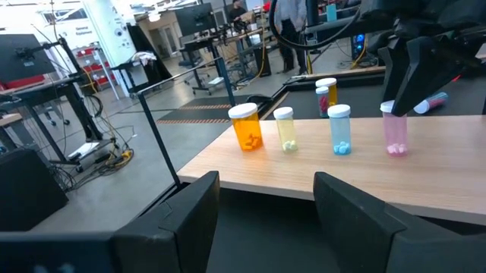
Distance from the fingertips to the orange bottle: 27.1 cm.
